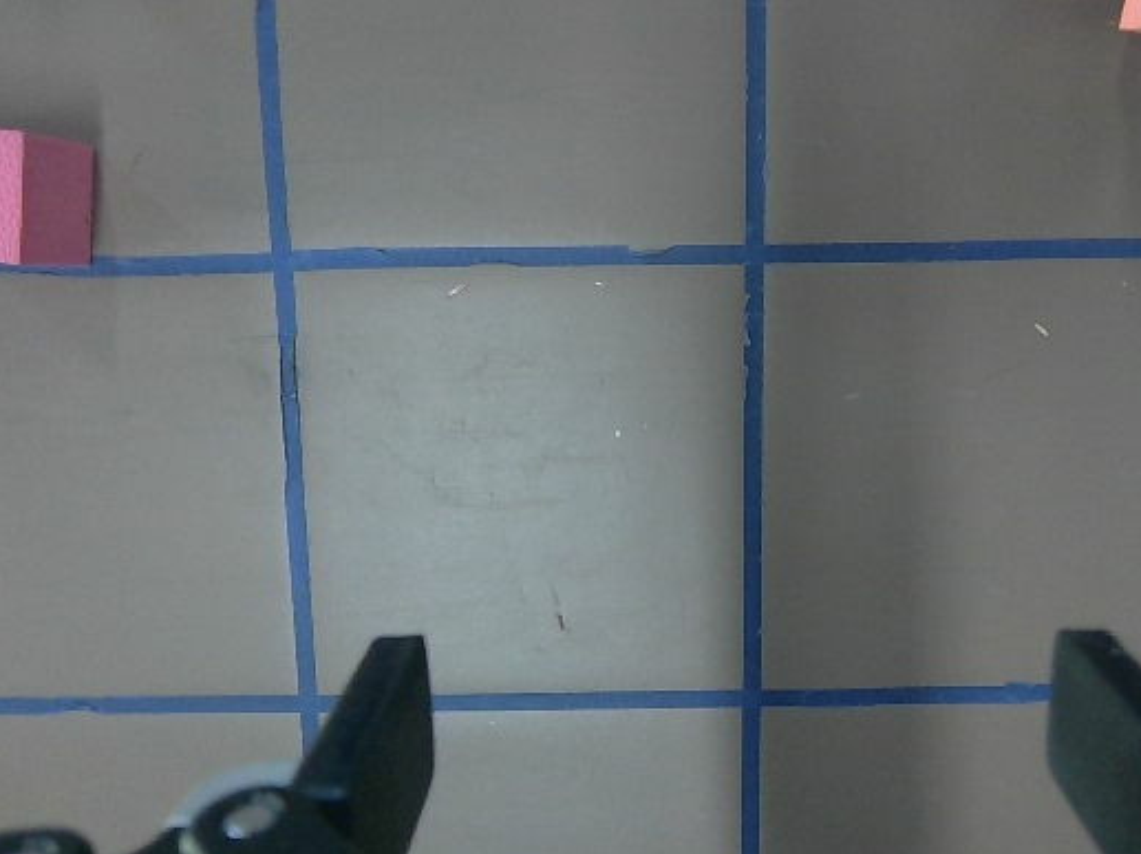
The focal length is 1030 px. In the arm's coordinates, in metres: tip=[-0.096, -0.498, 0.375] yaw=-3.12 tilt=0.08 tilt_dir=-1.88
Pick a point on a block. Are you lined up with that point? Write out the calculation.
Block: pixel (16, 188)
Where the gripper would land: (685, 381)
Offset right in the image ≈ -0.298 m
Offset up in the image ≈ 0.099 m
Image right, in the arm's axes = (cos(yaw), sin(yaw)) = (cos(-3.12), sin(-3.12)) = (-1.000, -0.022)
Image up, in the arm's axes = (-sin(yaw), cos(yaw)) = (0.022, -1.000)
Move = offset right · image right + offset up · image up = -0.298 · (-1.000, -0.022) + 0.099 · (0.022, -1.000) = (0.300, -0.092) m
Goal = tip + move = (-0.096, -0.498) + (0.300, -0.092) = (0.204, -0.590) m
Distance to move = √(0.300² + (-0.092)²) = 0.314 m
Lined up (within 0.02 m)? 0.314 ≥ 0.02, so no
